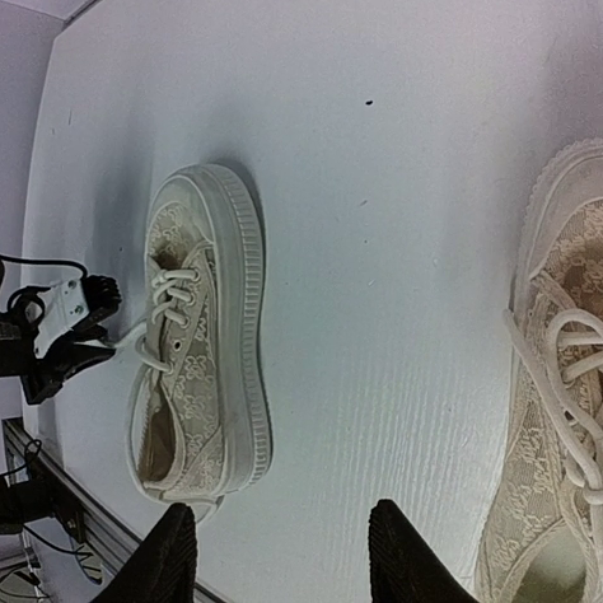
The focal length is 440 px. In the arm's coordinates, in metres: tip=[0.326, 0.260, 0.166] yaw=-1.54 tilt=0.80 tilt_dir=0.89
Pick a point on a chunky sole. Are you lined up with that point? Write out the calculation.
Chunky sole: at (223, 192)
Spot straight below the gripper: (293, 518)
Offset right in the image: about -0.156 m
Offset up in the image: about 0.130 m
Image right, in the arm's axes = (cos(yaw), sin(yaw)) = (cos(-1.54), sin(-1.54)) = (0.031, -1.000)
Image up, in the arm's axes = (-sin(yaw), cos(yaw)) = (1.000, 0.031)
Move = offset right * image right + offset up * image up = -0.156 * (0.031, -1.000) + 0.130 * (1.000, 0.031) = (0.125, 0.160) m
Goal = tip + move = (0.326, 0.260) + (0.125, 0.160) = (0.451, 0.420) m
Distance to move = sqrt(0.125^2 + 0.160^2) = 0.203 m
Lined up (within 0.02 m)? 0.203 >= 0.02, so no
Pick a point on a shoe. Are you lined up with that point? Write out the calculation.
Shoe: at (197, 411)
Spot straight below the gripper: (293, 518)
Offset right in the image: about -0.156 m
Offset up in the image: about -0.016 m (measured in the arm's xy plane; from this camera angle, the point appears above the landing spot)
Image right, in the arm's axes = (cos(yaw), sin(yaw)) = (cos(-1.54), sin(-1.54)) = (0.031, -1.000)
Image up, in the arm's axes = (-sin(yaw), cos(yaw)) = (1.000, 0.031)
Move = offset right * image right + offset up * image up = -0.156 * (0.031, -1.000) + (-0.016) * (1.000, 0.031) = (-0.021, 0.156) m
Goal = tip + move = (0.326, 0.260) + (-0.021, 0.156) = (0.305, 0.416) m
Distance to move = sqrt((-0.021)^2 + 0.156^2) = 0.157 m
Lined up (within 0.02 m)? 0.157 >= 0.02, so no
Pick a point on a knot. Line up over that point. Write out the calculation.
Knot: at (596, 498)
Spot straight below the gripper: (293, 518)
Offset right in the image: about 0.072 m
Offset up in the image: about -0.023 m (measured in the arm's xy plane; from this camera angle, the point appears above the landing spot)
Image right, in the arm's axes = (cos(yaw), sin(yaw)) = (cos(-1.54), sin(-1.54)) = (0.031, -1.000)
Image up, in the arm's axes = (-sin(yaw), cos(yaw)) = (1.000, 0.031)
Move = offset right * image right + offset up * image up = 0.072 * (0.031, -1.000) + (-0.023) * (1.000, 0.031) = (-0.021, -0.073) m
Goal = tip + move = (0.326, 0.260) + (-0.021, -0.073) = (0.305, 0.187) m
Distance to move = sqrt((-0.021)^2 + (-0.073)^2) = 0.076 m
Lined up to begin with (within 0.02 m)? 0.076 >= 0.02, so no
